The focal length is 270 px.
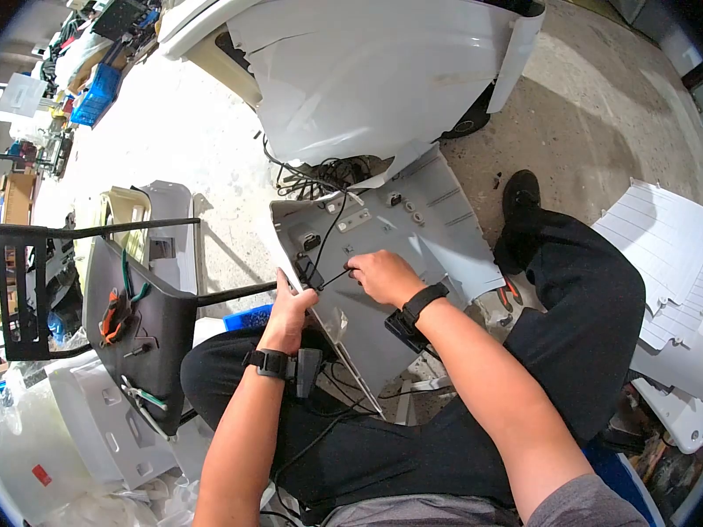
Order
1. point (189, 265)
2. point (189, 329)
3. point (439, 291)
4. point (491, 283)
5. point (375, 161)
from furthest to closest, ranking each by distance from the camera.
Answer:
point (189, 265)
point (375, 161)
point (491, 283)
point (189, 329)
point (439, 291)

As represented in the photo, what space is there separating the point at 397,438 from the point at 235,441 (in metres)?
0.218

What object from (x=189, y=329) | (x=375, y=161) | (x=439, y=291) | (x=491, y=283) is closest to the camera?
(x=439, y=291)

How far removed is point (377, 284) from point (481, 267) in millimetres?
406

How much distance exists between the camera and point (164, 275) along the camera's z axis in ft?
2.859

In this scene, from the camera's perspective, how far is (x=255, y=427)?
0.882ft

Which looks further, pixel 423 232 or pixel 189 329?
pixel 423 232

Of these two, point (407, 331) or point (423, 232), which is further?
point (423, 232)

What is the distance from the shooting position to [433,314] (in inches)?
12.84

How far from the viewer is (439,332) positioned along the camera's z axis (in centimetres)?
31.3

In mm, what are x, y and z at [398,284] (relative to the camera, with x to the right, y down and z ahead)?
(64, 29, 364)

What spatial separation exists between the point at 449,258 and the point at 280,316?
48.8 centimetres

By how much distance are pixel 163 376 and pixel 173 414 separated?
106 mm

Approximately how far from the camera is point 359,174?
28.67 inches

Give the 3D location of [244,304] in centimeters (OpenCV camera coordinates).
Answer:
(-36.2, 13.5, 86.3)

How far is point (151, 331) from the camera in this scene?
40.0cm

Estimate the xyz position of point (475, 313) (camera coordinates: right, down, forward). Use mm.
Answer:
(337, 132, 678)

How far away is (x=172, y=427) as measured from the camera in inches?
16.60

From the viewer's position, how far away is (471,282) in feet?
2.182

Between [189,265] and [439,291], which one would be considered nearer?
[439,291]

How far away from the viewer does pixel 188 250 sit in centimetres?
90.5

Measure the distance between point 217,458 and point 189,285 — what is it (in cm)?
82.4

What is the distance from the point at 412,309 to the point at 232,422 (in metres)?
0.270
